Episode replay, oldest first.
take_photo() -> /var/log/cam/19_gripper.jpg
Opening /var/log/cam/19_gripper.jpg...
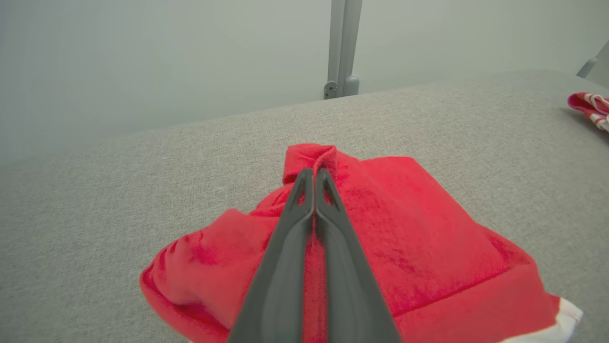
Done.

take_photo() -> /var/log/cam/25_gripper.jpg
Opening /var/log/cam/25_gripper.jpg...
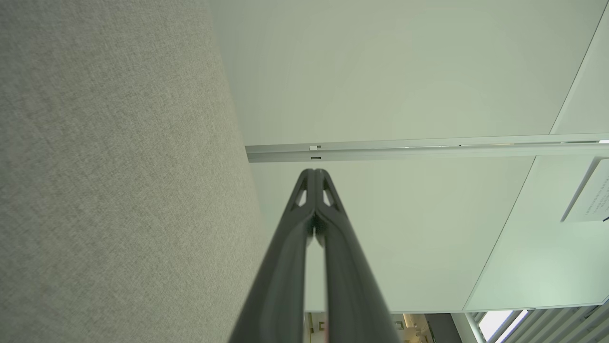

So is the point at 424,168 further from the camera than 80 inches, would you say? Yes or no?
no
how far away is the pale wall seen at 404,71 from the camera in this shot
24.6 inches
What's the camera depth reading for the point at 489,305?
45.5 inches
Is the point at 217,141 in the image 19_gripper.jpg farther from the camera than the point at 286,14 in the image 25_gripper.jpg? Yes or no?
no
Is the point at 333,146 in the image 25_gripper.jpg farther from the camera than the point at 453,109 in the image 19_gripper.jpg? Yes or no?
yes
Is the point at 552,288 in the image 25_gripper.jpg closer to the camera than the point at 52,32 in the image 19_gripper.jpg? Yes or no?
no
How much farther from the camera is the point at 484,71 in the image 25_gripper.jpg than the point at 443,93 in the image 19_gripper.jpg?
9.6 inches
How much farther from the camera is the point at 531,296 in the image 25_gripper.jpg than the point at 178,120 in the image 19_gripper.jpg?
20.1 inches
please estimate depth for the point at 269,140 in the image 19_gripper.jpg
10.9 inches
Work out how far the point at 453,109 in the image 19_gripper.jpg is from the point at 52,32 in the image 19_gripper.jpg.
27.9 inches
